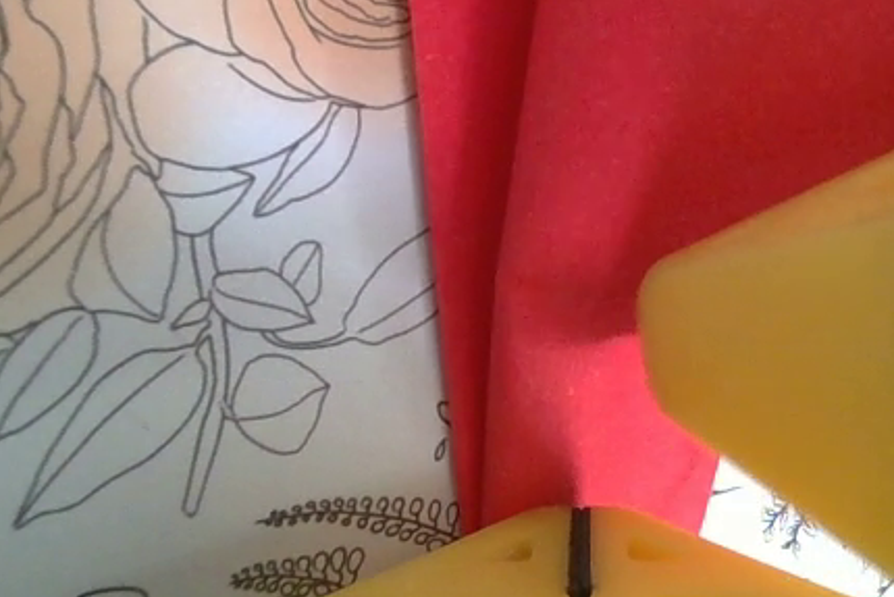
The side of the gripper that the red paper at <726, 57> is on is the right.
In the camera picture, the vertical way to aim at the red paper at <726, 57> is up.
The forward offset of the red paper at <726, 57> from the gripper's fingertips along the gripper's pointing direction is 0.015 m.
